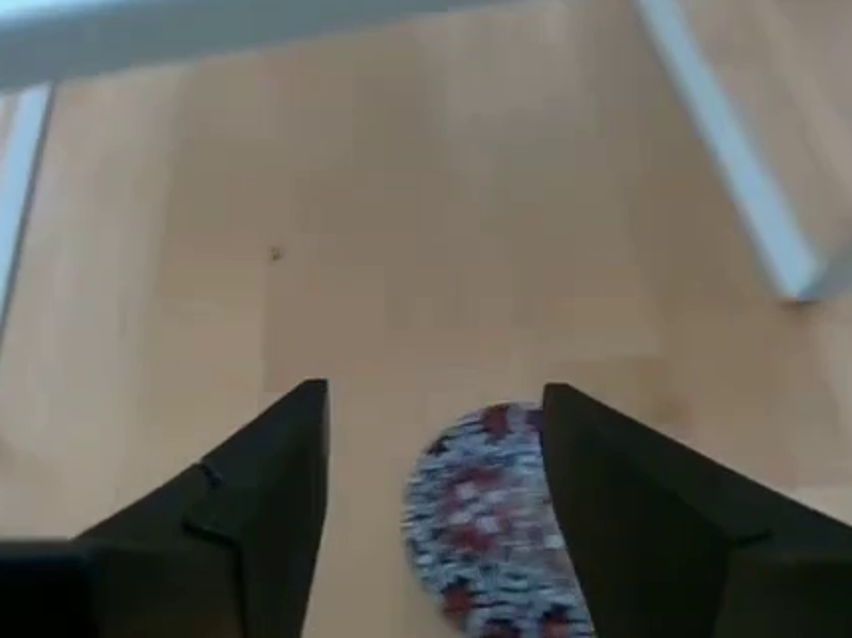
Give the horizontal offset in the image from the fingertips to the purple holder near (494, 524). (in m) right by 0.017 m
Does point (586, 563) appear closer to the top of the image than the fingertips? no
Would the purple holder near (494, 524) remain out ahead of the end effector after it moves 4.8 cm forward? no
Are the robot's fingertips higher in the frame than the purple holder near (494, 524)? yes
